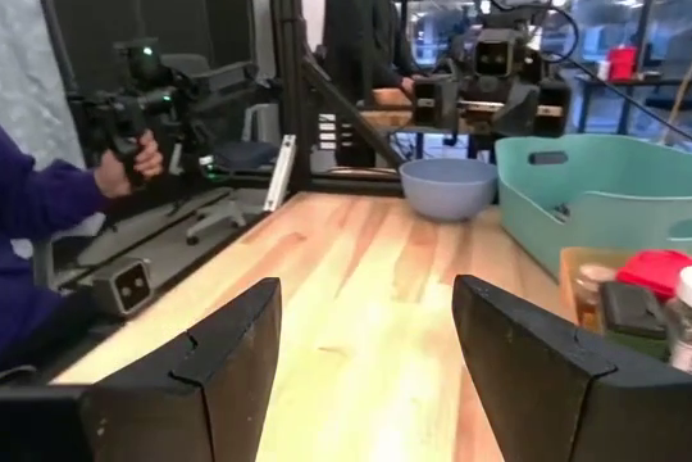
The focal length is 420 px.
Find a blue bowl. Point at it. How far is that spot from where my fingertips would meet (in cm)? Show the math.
Where the fingertips would meet: at (376, 299), depth ≈ 10.9 cm
Blue bowl: at (450, 185), depth ≈ 56.4 cm
Forward = object depth − fingertip depth = 56.4 − 10.9 = 45.5 cm
Right of the fingertips ≈ 14.4 cm
Down from the fingertips ≈ -7.5 cm
Total distance = √(forward² + right² + down²) = √(45.5² + 14.4² + (-7.5)²) = 48.3 cm
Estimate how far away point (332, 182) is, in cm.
78.5
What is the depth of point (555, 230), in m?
0.428
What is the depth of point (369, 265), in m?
0.508
